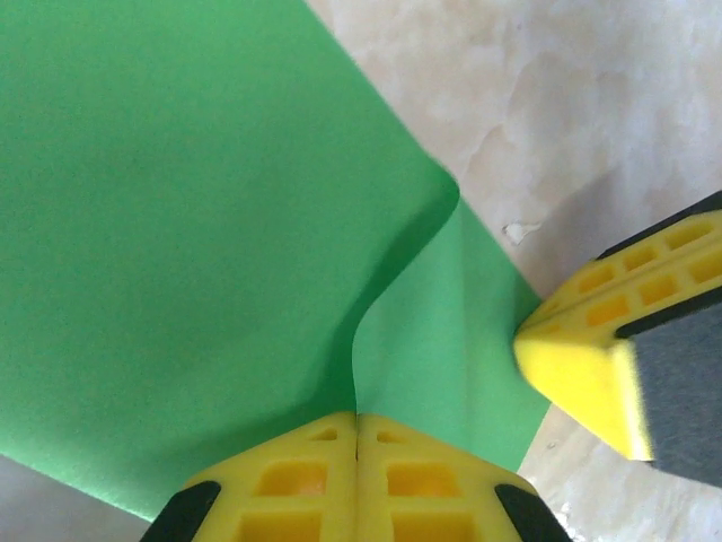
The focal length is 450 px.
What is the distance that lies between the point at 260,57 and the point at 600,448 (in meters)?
0.166

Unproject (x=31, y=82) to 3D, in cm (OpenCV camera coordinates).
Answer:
(-5.2, -3.1, 7.0)

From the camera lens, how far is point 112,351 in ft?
0.255

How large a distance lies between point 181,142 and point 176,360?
0.134 ft

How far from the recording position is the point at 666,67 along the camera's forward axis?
0.563 ft

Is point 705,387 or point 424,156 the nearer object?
point 705,387

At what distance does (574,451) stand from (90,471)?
14.4 cm

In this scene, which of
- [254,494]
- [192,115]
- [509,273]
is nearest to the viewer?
[254,494]

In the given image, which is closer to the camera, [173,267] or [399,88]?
[173,267]

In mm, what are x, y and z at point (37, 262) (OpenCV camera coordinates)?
(-52, -2, 72)

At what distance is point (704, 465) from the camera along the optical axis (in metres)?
0.096

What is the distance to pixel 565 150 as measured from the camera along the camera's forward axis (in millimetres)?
141

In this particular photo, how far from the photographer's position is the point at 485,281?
4.91 inches

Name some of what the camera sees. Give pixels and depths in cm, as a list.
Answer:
- sheet [193, 226]: 8.4 cm

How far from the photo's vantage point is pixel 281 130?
0.092 metres

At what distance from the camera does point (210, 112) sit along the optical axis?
0.278ft

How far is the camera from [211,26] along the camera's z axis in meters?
0.084

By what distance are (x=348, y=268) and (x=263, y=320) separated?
2.3cm
